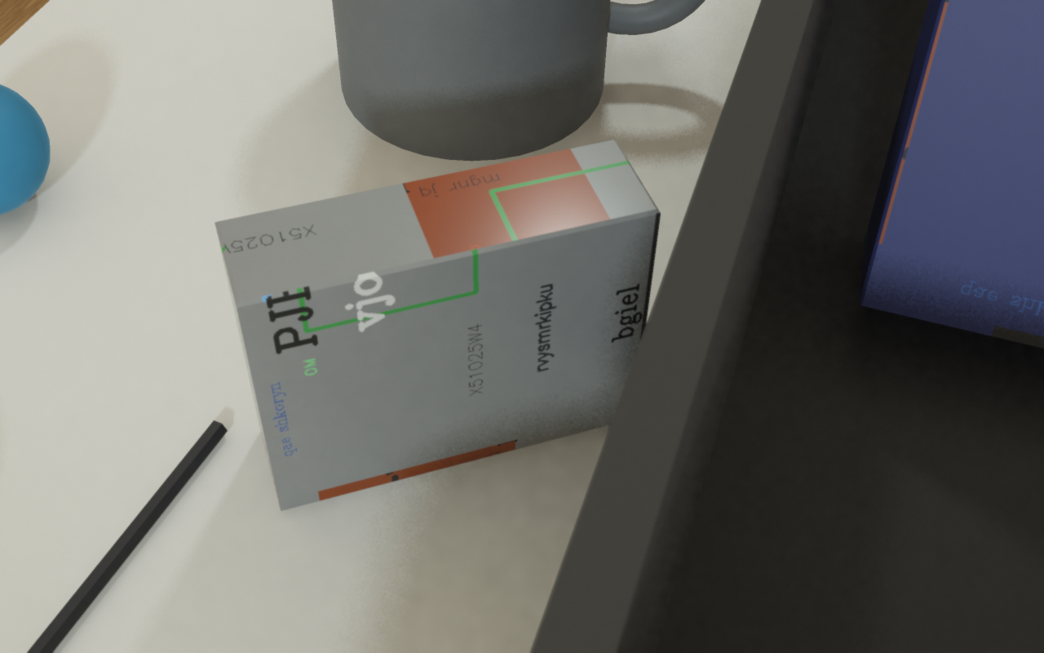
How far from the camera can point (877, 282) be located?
1.017ft

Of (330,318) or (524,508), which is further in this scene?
(524,508)

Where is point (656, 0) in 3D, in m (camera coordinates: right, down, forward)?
(0.044, -0.106, 0.407)

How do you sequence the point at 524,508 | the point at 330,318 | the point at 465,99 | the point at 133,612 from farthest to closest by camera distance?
the point at 465,99
the point at 524,508
the point at 133,612
the point at 330,318

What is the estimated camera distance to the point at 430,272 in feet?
0.860

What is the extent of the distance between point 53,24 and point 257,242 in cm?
22.8

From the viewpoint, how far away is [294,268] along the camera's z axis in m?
0.258

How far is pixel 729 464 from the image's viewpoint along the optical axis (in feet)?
1.026

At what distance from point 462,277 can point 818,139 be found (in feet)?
0.587

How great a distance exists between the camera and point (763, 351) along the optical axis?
1.111 ft

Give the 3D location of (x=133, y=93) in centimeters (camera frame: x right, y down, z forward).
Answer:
(-12.9, -7.7, 41.6)

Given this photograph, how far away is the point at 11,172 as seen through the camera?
0.353 metres

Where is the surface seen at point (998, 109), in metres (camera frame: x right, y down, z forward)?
(0.110, -0.050, 0.289)

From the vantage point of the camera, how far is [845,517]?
303 mm

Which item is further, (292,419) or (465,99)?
(465,99)

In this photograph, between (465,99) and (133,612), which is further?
(465,99)

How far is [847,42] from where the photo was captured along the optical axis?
0.438 metres

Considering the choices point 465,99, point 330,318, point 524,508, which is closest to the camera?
point 330,318

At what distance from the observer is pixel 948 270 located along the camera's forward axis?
0.304 meters

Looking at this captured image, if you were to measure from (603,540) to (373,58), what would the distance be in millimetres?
252

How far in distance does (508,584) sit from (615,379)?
57mm

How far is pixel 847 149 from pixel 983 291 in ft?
0.347

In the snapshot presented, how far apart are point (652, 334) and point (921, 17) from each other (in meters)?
0.314
